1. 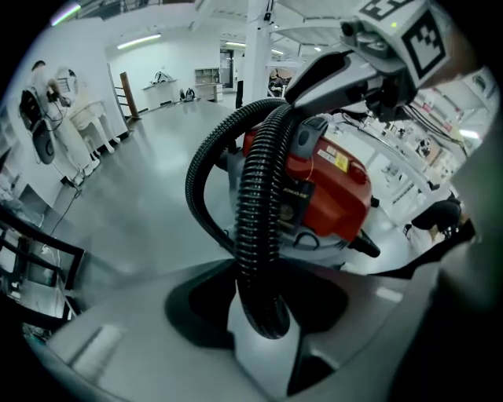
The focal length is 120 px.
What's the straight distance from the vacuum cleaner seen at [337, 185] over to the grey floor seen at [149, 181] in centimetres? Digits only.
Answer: 104.2
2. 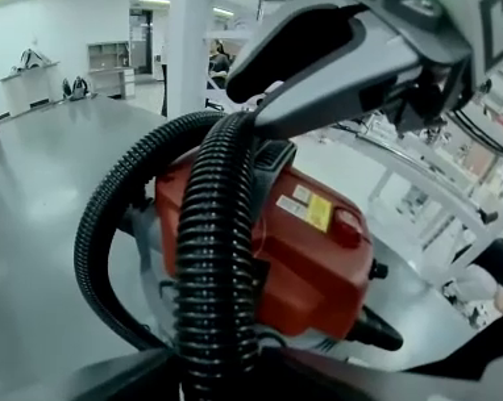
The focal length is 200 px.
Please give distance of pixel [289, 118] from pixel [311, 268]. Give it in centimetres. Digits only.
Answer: 11.8
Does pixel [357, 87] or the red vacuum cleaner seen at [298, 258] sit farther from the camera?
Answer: red vacuum cleaner seen at [298, 258]
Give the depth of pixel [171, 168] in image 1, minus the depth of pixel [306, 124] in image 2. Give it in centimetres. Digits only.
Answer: 67.2
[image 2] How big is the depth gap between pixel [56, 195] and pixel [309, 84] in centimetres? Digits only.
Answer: 63.6
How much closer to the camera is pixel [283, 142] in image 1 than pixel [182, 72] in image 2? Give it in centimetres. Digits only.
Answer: 129.3
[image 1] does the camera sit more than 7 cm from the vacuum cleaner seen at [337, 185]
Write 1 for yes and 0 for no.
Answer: 1
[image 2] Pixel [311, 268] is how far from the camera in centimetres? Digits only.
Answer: 16.3
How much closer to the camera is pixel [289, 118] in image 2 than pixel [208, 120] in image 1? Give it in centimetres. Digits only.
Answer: 133.8
